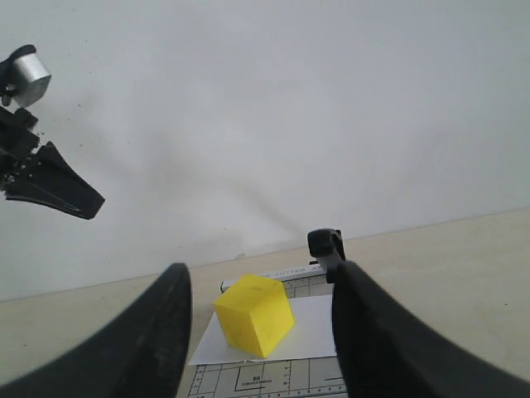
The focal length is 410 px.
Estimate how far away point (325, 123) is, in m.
0.662
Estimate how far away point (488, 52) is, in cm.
59.3
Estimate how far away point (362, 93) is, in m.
0.637
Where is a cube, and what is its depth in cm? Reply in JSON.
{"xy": [254, 314], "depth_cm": 44.4}
